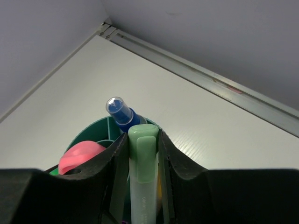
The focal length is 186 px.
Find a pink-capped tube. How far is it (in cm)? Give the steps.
Position in the image: (80, 158)
Endpoints: (58, 165), (98, 143)
Size in pixels = √((98 - 58)² + (165 - 143)²) = 46 px
True size ≈ 3.7 cm
Distance from the camera = focal length · true size / size in pixels = 186 · 3.7 / 46 = 15.0 cm
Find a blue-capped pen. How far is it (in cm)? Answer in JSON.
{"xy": [119, 112], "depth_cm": 16.4}
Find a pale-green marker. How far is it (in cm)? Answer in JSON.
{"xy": [142, 163], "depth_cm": 13.8}
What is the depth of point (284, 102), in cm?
31.4
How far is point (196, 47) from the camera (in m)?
0.372
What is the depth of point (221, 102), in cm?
31.4
